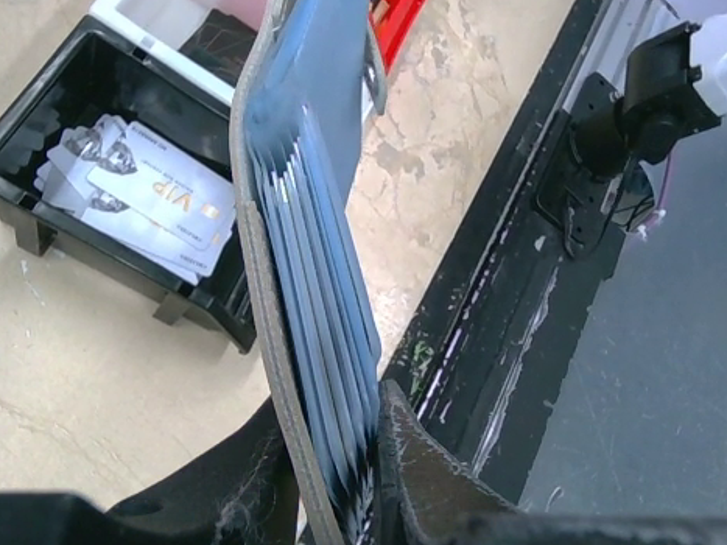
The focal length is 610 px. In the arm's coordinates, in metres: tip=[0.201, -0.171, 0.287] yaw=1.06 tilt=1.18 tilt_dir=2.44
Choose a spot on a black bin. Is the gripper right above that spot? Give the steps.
Black bin: at (97, 77)
Spot straight below the gripper: (182, 448)
Offset right in the image ≈ -0.079 m
Offset up in the image ≈ 0.219 m
Image right, in the arm's axes = (cos(yaw), sin(yaw)) = (cos(1.06), sin(1.06)) = (0.489, 0.872)
Image up, in the arm's axes = (-sin(yaw), cos(yaw)) = (-0.872, 0.489)
Move = offset right × image right + offset up × image up = -0.079 × (0.489, 0.872) + 0.219 × (-0.872, 0.489) = (-0.230, 0.038) m
Target = tip + move = (0.201, -0.171) + (-0.230, 0.038) = (-0.029, -0.133) m
Distance to move = √((-0.230)² + 0.038²) = 0.233 m
Lined up (within 0.02 m)? 0.233 ≥ 0.02, so no
